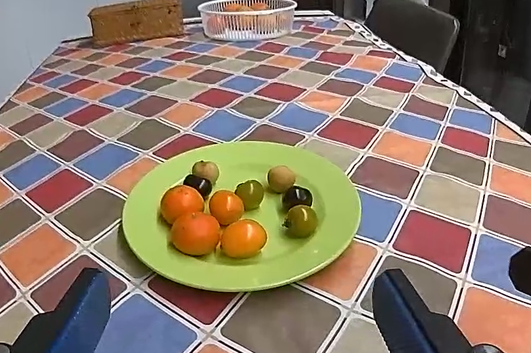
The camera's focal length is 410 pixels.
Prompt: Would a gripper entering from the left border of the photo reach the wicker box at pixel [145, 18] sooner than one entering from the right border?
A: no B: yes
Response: B

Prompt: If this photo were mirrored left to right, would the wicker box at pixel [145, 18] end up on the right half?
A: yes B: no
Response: A

